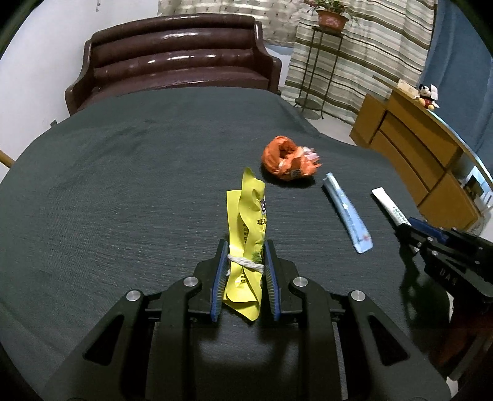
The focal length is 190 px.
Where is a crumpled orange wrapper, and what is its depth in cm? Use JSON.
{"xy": [287, 159], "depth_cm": 18.0}
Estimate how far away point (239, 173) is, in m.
0.198
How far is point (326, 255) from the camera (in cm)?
14.7
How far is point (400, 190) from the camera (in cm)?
21.6
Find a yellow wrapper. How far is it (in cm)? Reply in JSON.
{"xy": [248, 222], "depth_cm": 11.2}
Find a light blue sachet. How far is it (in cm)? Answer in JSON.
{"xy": [347, 213], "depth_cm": 16.7}
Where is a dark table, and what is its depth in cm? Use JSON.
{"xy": [123, 173], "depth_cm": 18.0}
